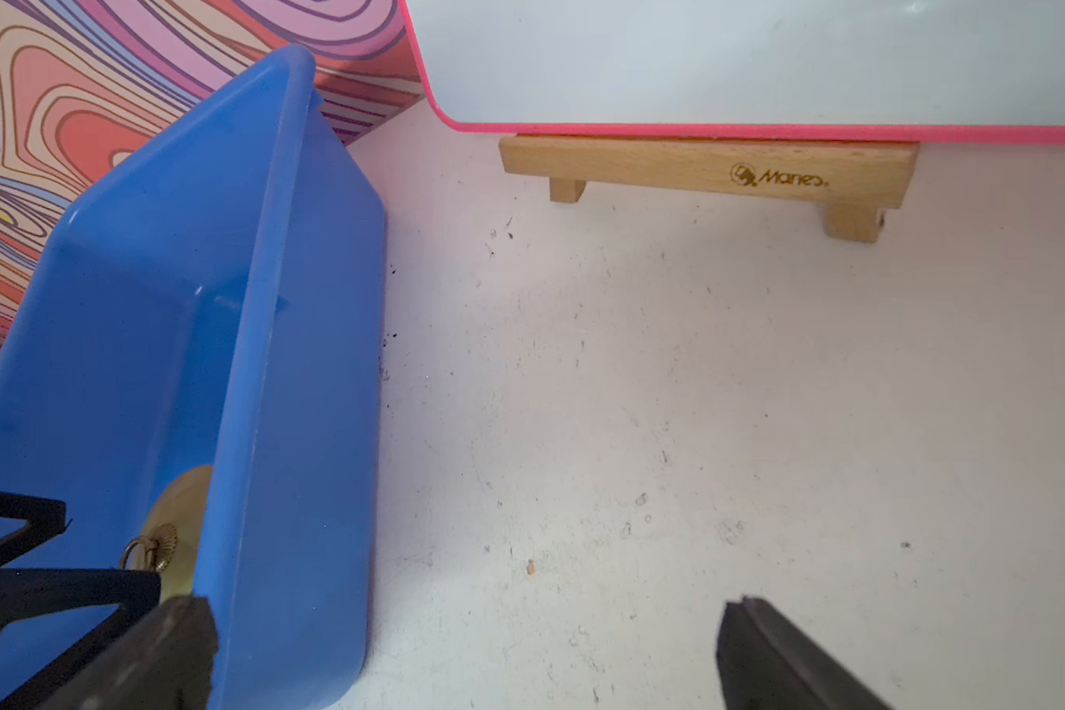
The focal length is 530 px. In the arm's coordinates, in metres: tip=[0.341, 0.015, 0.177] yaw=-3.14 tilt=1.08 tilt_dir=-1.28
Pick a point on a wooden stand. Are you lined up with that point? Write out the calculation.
Wooden stand: pixel (854, 177)
Going straight down, the gripper lands at: (671, 655)
Error right in the image ≈ 0.108 m
Error up in the image ≈ 0.149 m
Image right, in the arm's axes = (cos(yaw), sin(yaw)) = (cos(-3.14), sin(-3.14)) = (-1.000, -0.002)
Image up, in the arm's axes = (-sin(yaw), cos(yaw)) = (0.002, -1.000)
Move = error right · image right + error up · image up = 0.108 · (-1.000, -0.002) + 0.149 · (0.002, -1.000) = (-0.108, -0.149) m
Goal = tip + move = (0.341, 0.015) + (-0.108, -0.149) = (0.233, -0.134) m
Length of the move = √((-0.108)² + (-0.149)²) = 0.184 m
Lined up (within 0.02 m)? 0.184 ≥ 0.02, so no
